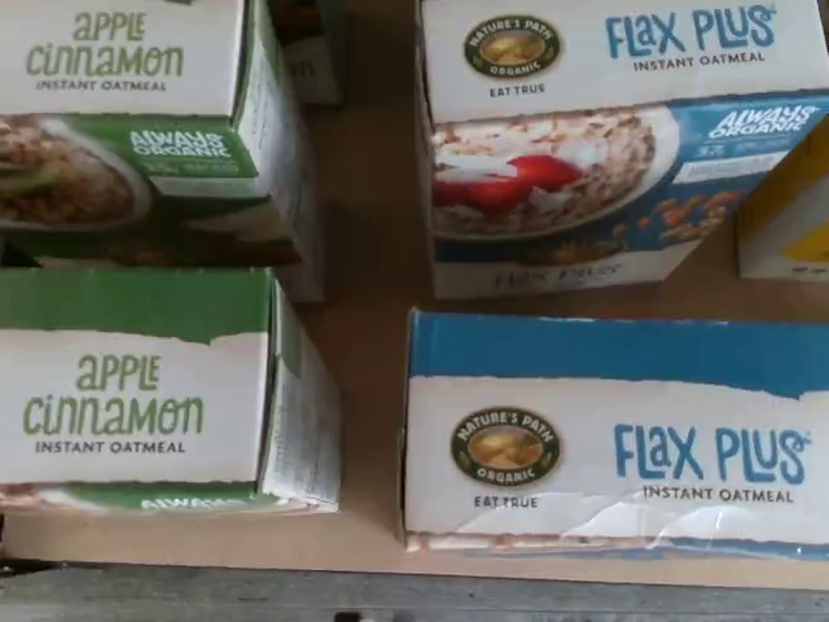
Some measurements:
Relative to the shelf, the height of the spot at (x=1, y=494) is 204 millimeters.
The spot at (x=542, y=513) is 207 millimeters above the shelf.
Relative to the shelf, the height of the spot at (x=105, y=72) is 202 millimeters.
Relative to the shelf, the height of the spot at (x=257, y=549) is 0 millimeters.
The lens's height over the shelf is 416 millimeters.
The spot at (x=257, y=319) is 202 millimeters above the shelf.
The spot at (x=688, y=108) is 201 millimeters above the shelf.
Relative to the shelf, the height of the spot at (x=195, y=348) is 202 millimeters.
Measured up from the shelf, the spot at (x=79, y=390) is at 203 millimeters.
